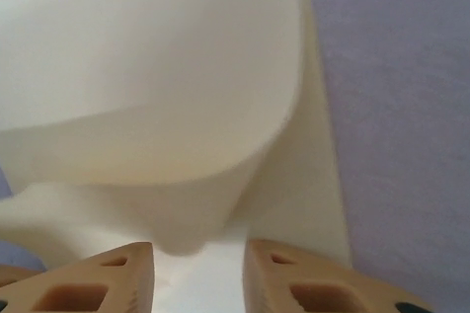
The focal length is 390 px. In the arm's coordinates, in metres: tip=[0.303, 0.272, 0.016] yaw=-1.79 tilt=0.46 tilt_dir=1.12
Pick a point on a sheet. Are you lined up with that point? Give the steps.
Sheet: pixel (131, 51)
Going straight down, the gripper lands at: (207, 248)
Offset right in the image ≈ -0.018 m
Offset up in the image ≈ 0.048 m
Image right, in the arm's axes = (cos(yaw), sin(yaw)) = (cos(-1.79), sin(-1.79)) = (-0.217, -0.976)
Image up, in the arm's axes = (-sin(yaw), cos(yaw)) = (0.976, -0.217)
Move = offset right × image right + offset up × image up = -0.018 × (-0.217, -0.976) + 0.048 × (0.976, -0.217) = (0.051, 0.007) m
Goal = tip + move = (0.303, 0.272) + (0.051, 0.007) = (0.354, 0.279) m
Distance to move = √(0.051² + 0.007²) = 0.051 m
Lined up (within 0.02 m)? 0.051 ≥ 0.02, so no
